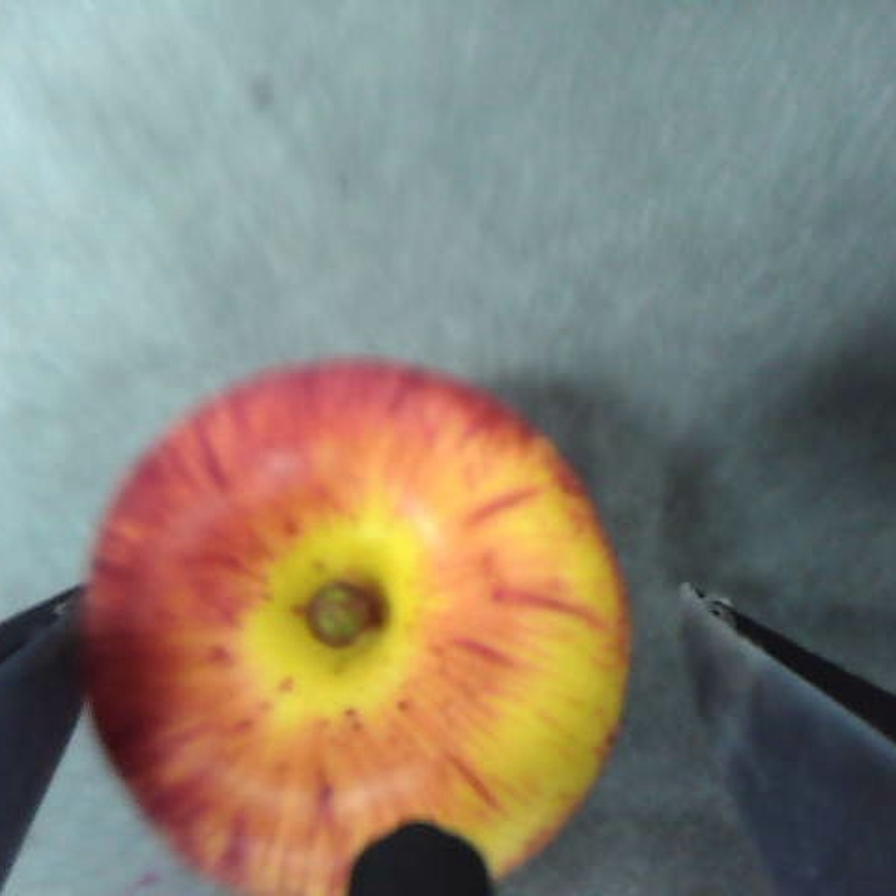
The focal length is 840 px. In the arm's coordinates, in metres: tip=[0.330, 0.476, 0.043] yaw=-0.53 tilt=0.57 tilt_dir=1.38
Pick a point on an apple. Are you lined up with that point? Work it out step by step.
Apple: pixel (355, 628)
Where the gripper would land: (408, 607)
Offset right in the image ≈ 0.002 m
Offset up in the image ≈ -0.001 m
Image right, in the arm's axes = (cos(yaw), sin(yaw)) = (cos(-0.53), sin(-0.53)) = (0.863, -0.506)
Image up, in the arm's axes = (-sin(yaw), cos(yaw)) = (0.506, 0.863)
Move = offset right * image right + offset up * image up = 0.002 * (0.863, -0.506) + (-0.001) * (0.506, 0.863) = (0.001, -0.002) m
New position = tip + move = (0.330, 0.476) + (0.001, -0.002) = (0.331, 0.474) m
Distance to move = sqrt(0.001^2 + (-0.002)^2) = 0.002 m
Lined up (within 0.02 m)? 0.002 < 0.02, so yes
